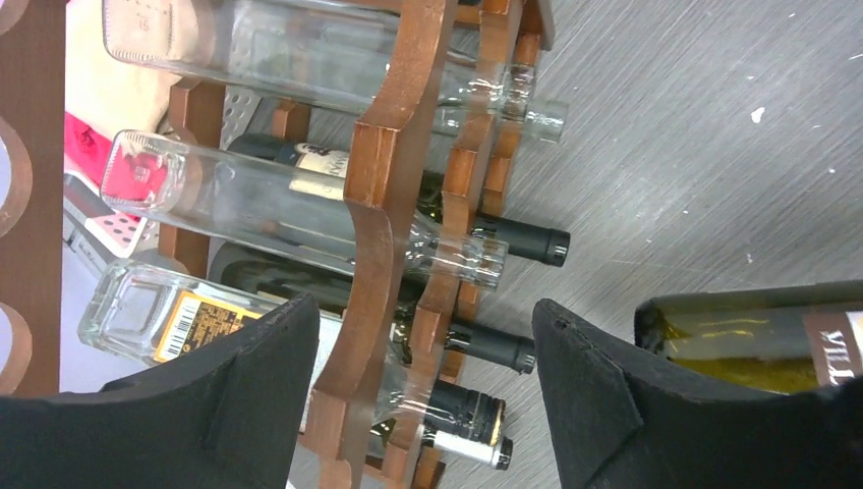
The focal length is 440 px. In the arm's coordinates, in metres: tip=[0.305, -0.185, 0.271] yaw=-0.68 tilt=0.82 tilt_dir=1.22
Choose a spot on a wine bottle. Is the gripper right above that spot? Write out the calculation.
Wine bottle: at (268, 275)
Going straight down, the gripper lands at: (487, 260)
Gap right in the image ≈ -0.207 m
Gap up in the image ≈ -0.032 m
Image right, in the arm's axes = (cos(yaw), sin(yaw)) = (cos(-0.68), sin(-0.68)) = (0.778, -0.629)
Image up, in the arm's axes = (-sin(yaw), cos(yaw)) = (0.629, 0.778)
Move = gap right * image right + gap up * image up = -0.207 * (0.778, -0.629) + (-0.032) * (0.629, 0.778) = (-0.181, 0.105) m
Goal = tip + move = (0.305, -0.185) + (-0.181, 0.105) = (0.124, -0.080) m
Length of the move = sqrt((-0.181)^2 + 0.105^2) = 0.209 m
Lined up (within 0.02 m)? 0.209 >= 0.02, so no
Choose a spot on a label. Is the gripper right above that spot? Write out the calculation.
Label: at (835, 330)
Going straight down, the gripper lands at: (487, 260)
Gap right in the image ≈ 0.156 m
Gap up in the image ≈ -0.023 m
Image right, in the arm's axes = (cos(yaw), sin(yaw)) = (cos(-0.68), sin(-0.68)) = (0.778, -0.629)
Image up, in the arm's axes = (-sin(yaw), cos(yaw)) = (0.629, 0.778)
Move = gap right * image right + gap up * image up = 0.156 * (0.778, -0.629) + (-0.023) * (0.629, 0.778) = (0.107, -0.116) m
Goal = tip + move = (0.305, -0.185) + (0.107, -0.116) = (0.412, -0.301) m
Length of the move = sqrt(0.107^2 + (-0.116)^2) = 0.158 m
Lined up (within 0.02 m)? 0.158 >= 0.02, so no
